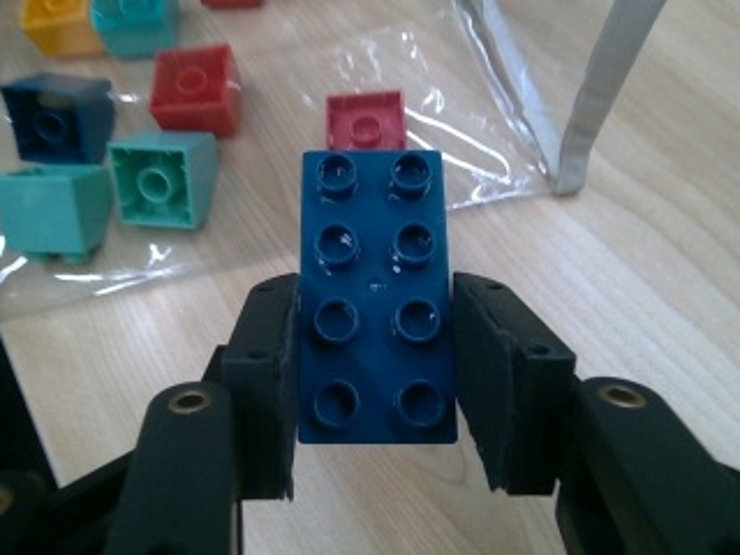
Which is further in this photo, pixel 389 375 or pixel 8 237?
pixel 8 237

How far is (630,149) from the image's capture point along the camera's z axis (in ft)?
0.689

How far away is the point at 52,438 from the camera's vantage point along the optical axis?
0.172 m

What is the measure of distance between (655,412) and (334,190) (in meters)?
0.080

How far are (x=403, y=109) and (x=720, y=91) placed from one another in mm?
134

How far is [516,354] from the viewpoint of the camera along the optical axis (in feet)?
0.246

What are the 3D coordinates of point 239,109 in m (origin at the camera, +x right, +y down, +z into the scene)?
(-0.058, -0.074, 0.217)

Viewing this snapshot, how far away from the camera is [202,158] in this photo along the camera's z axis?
193mm

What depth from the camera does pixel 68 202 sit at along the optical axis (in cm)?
17.7

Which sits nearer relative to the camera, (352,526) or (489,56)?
(352,526)

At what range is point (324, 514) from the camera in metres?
0.163

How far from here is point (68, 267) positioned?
0.641ft

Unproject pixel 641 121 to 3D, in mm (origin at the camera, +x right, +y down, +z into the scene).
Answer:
(112, -65, 215)

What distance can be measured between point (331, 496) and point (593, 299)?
4.54 inches

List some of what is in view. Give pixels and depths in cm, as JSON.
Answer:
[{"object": "dark blue brick", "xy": [378, 294], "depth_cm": 11.6}]

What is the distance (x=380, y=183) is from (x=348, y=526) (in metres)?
0.110

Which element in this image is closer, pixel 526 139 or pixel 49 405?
pixel 49 405

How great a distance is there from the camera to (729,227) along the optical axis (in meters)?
0.197
